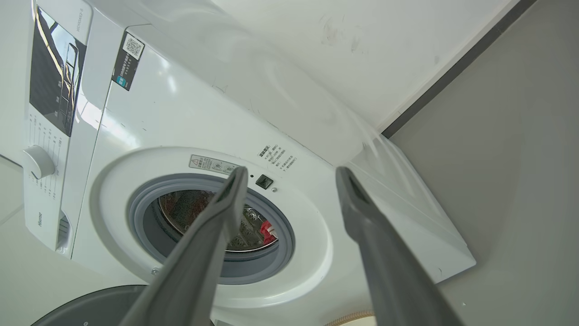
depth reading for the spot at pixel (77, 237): 46.4 cm
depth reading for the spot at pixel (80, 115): 30.2 cm
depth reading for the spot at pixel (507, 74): 61.0 cm
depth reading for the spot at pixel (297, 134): 32.0 cm
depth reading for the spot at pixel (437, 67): 76.7 cm
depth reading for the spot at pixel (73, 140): 32.7 cm
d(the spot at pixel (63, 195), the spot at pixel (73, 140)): 15.6 cm
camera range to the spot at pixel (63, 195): 40.1 cm
